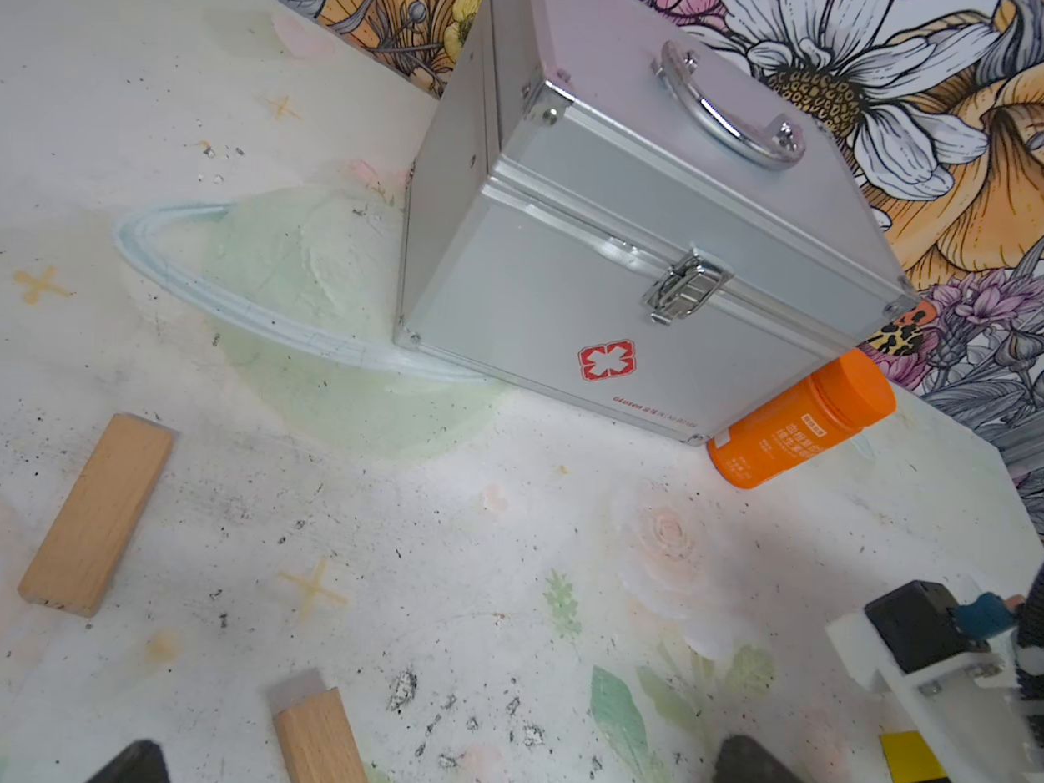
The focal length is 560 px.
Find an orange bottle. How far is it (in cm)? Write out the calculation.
Position in the image: (840, 401)
Edges: (784, 392), (818, 452)
Span in pixels = sqrt((818 - 784)^2 + (452 - 392)^2) = 69 px
Actual span: about 4.5 cm
Distance = focal length * actual span / span in pixels = 560 * 4.5 / 69 = 36.5 cm
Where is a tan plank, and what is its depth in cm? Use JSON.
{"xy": [72, 564], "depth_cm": 21.0}
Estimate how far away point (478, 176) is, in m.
0.27
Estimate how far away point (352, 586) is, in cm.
26.8
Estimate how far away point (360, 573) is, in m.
0.27
